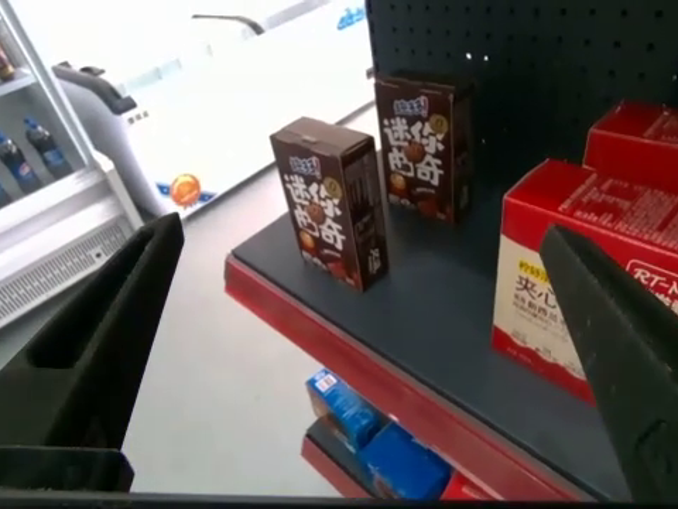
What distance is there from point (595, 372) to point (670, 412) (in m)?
0.024

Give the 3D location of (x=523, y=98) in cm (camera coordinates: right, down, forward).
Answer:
(19.7, -16.6, 49.7)

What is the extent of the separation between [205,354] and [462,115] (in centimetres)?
143.3

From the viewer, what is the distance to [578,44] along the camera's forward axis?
1.416ft

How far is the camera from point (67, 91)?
2076 millimetres

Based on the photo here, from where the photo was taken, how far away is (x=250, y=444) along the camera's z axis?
1371 mm

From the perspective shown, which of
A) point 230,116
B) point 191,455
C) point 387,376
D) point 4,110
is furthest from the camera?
point 230,116

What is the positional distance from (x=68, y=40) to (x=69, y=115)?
1.840 ft

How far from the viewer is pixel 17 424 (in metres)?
0.069

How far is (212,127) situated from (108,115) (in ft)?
1.504

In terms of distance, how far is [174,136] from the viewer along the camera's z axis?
205.4cm

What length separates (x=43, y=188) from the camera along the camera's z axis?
1799 millimetres

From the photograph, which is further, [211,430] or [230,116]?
[230,116]

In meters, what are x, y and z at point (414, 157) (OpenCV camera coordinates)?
(0.080, -0.102, 0.489)

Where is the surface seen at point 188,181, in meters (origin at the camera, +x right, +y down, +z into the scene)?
(-0.687, -0.335, 2.114)

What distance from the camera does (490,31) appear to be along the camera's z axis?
486mm

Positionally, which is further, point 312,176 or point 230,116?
point 230,116

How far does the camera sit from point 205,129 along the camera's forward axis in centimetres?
215.8

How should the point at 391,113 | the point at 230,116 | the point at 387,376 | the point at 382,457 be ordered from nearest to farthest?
the point at 387,376, the point at 391,113, the point at 382,457, the point at 230,116

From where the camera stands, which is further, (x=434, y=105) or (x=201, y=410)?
(x=201, y=410)

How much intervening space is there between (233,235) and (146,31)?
3.699ft

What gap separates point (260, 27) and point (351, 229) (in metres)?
2.256

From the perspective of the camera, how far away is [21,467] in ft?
0.202
